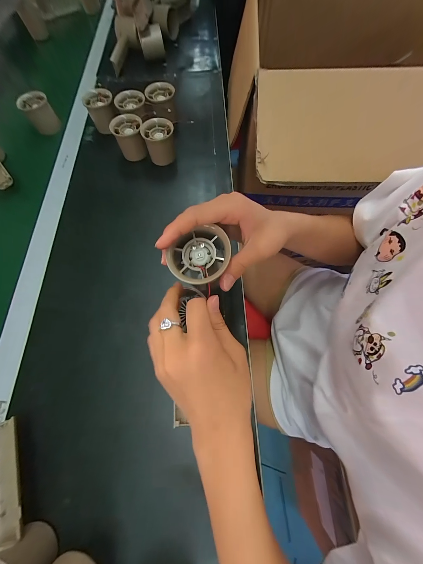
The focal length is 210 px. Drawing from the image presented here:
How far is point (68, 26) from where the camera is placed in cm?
62.7

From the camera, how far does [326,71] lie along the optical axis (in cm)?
29.0

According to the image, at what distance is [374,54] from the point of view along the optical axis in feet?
1.644

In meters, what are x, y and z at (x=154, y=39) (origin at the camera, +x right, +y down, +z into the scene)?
(-0.136, -0.586, 0.510)

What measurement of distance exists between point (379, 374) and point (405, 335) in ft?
0.118

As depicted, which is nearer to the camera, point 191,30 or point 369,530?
point 369,530

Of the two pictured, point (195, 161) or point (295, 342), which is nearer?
point (295, 342)

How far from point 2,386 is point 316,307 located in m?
0.482

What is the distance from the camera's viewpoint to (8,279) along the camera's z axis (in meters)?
0.597

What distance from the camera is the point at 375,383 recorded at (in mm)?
166

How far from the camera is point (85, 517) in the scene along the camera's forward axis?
22.5 centimetres

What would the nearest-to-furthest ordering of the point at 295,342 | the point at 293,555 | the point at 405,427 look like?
1. the point at 405,427
2. the point at 295,342
3. the point at 293,555

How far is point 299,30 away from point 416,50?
0.901ft

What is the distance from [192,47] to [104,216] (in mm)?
562

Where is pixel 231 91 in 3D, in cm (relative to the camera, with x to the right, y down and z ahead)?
(5.2, -48.6, 53.9)

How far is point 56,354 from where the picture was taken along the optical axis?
30.6 centimetres

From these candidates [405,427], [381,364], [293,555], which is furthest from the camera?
[293,555]

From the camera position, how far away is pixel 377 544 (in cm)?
16.2

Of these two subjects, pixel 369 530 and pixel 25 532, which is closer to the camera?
pixel 369 530

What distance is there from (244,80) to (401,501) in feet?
2.579

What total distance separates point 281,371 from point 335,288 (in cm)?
18.3

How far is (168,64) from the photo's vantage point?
0.529 m

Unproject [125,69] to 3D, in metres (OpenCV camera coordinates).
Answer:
(-0.208, -0.515, 0.511)
